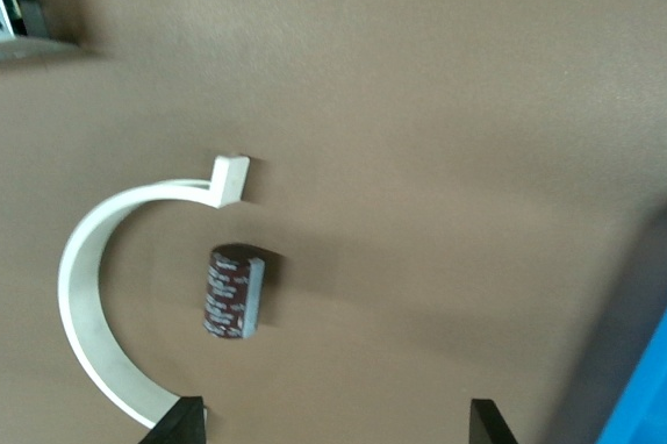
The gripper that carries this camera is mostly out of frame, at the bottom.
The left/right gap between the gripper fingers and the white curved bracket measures 14 cm to the left.
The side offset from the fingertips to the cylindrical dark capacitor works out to 6 cm to the left.
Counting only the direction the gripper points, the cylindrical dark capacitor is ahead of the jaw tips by 7 cm.
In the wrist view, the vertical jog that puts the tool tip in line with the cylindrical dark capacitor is 5 cm up.
